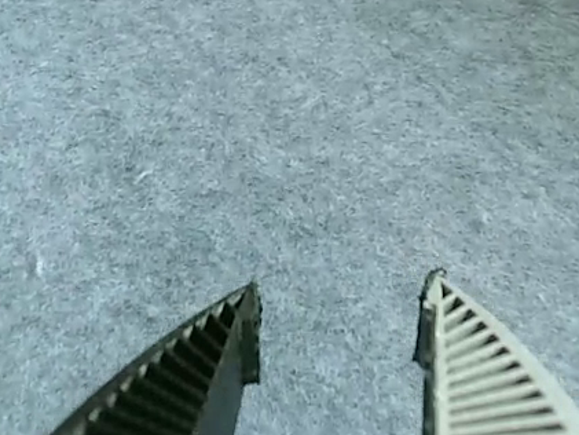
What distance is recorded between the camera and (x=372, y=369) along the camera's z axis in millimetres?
198

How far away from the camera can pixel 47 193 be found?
0.769 ft

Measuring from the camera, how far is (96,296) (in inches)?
8.25

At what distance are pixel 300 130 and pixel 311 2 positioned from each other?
8.9 centimetres

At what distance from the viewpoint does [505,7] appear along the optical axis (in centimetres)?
31.5

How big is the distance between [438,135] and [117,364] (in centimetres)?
15.5

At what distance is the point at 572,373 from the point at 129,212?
0.530 ft

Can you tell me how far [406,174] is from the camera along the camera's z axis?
0.808ft

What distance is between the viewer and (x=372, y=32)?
0.299m

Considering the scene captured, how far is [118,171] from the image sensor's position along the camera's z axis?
24.2cm

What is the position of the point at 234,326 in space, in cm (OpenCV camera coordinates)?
(-1.1, 2.1, 12.2)

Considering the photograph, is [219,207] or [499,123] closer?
[219,207]

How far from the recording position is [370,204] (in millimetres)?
237

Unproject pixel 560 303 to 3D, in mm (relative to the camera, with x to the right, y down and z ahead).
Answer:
(94, 30, 214)

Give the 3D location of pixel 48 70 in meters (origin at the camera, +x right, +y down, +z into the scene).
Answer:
(-0.106, -0.064, 0.274)

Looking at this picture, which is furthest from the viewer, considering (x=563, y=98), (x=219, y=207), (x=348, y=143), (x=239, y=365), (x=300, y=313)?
(x=563, y=98)

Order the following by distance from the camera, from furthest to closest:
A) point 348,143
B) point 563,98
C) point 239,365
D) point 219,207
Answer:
point 563,98 > point 348,143 > point 219,207 > point 239,365

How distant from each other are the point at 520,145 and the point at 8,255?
203mm

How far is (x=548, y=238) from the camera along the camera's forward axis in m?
0.230

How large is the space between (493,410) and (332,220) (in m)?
0.144

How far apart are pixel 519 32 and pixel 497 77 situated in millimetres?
38

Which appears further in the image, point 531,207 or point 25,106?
point 25,106
